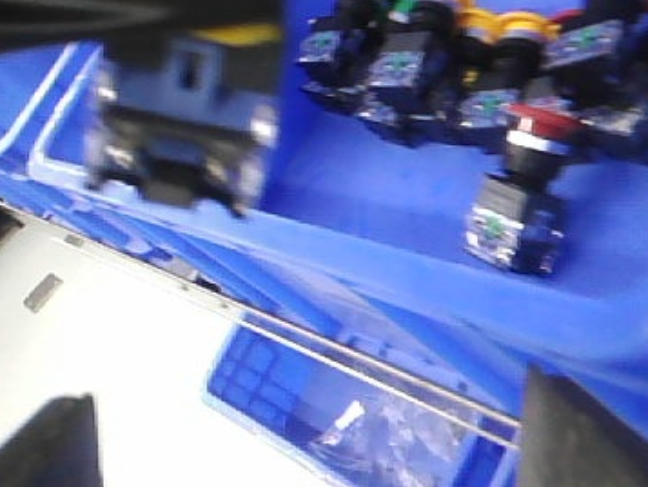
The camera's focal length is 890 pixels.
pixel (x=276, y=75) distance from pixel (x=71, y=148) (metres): 0.414
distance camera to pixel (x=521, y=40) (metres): 0.495
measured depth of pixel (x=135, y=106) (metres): 0.146
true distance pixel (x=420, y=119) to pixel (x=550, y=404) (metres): 0.432
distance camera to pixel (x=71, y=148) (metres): 0.531
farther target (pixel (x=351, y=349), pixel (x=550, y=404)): pixel (x=351, y=349)
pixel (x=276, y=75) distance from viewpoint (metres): 0.144
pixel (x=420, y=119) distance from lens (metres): 0.525
